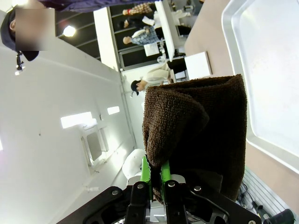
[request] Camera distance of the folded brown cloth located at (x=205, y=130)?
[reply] About 5.1 in.
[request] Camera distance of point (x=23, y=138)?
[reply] About 60.6 in.
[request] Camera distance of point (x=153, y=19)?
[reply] About 145.3 in.
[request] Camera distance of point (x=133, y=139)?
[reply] About 230.9 in.
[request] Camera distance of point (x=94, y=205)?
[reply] About 3.3 in.
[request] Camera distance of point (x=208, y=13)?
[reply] About 20.8 in.
